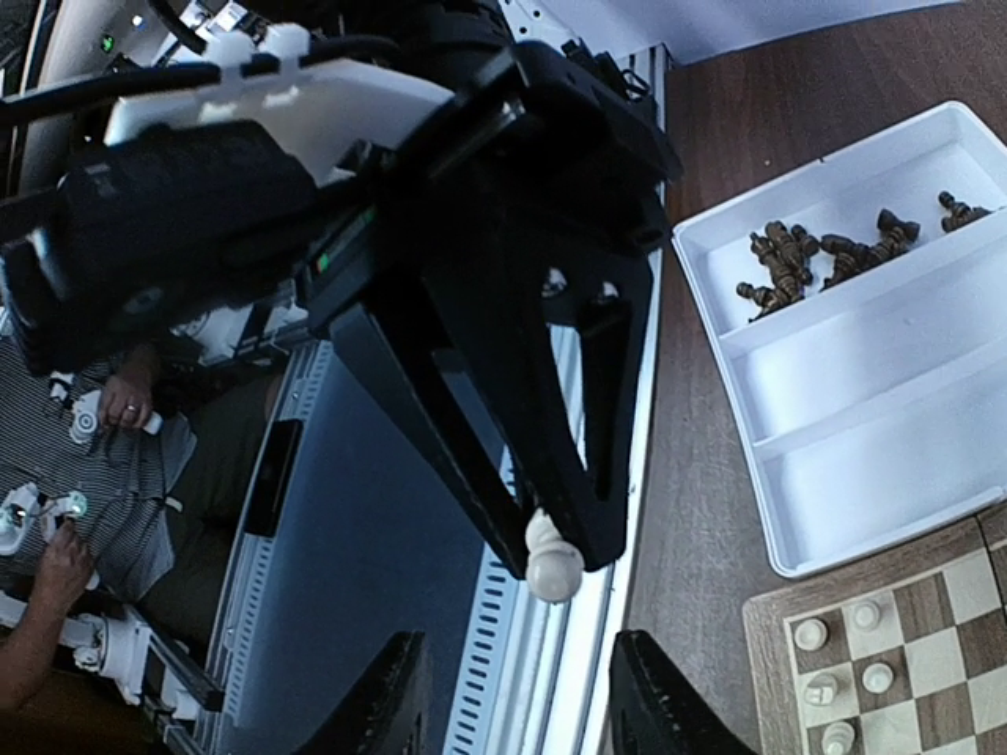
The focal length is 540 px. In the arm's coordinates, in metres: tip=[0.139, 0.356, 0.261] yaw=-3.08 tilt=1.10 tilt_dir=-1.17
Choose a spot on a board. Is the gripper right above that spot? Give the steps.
Board: at (935, 590)
Where the gripper would land: (745, 658)
Offset right in the image ≈ 0.110 m
Offset up in the image ≈ 0.010 m
Image right, in the arm's axes = (cos(yaw), sin(yaw)) = (cos(-3.08), sin(-3.08)) = (-0.998, -0.062)
Image up, in the arm's axes = (-sin(yaw), cos(yaw)) = (0.062, -0.998)
Move = offset right * image right + offset up * image up = 0.110 * (-0.998, -0.062) + 0.010 * (0.062, -0.998) = (-0.109, -0.017) m
Target = tip + move = (0.139, 0.356) + (-0.109, -0.017) = (0.030, 0.339) m
Distance to move = sqrt((-0.109)^2 + (-0.017)^2) = 0.110 m
Lined up (within 0.02 m)? 0.110 >= 0.02, so no
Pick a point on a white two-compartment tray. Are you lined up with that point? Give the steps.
White two-compartment tray: at (869, 389)
Where the gripper would land: (745, 658)
Offset right in the image ≈ 0.109 m
Offset up in the image ≈ 0.143 m
Image right, in the arm's axes = (cos(yaw), sin(yaw)) = (cos(-3.08), sin(-3.08)) = (-0.998, -0.062)
Image up, in the arm's axes = (-sin(yaw), cos(yaw)) = (0.062, -0.998)
Move = offset right * image right + offset up * image up = 0.109 * (-0.998, -0.062) + 0.143 * (0.062, -0.998) = (-0.100, -0.149) m
Target = tip + move = (0.139, 0.356) + (-0.100, -0.149) = (0.039, 0.207) m
Distance to move = sqrt((-0.100)^2 + (-0.149)^2) = 0.179 m
Lined up (within 0.02 m)? 0.179 >= 0.02, so no
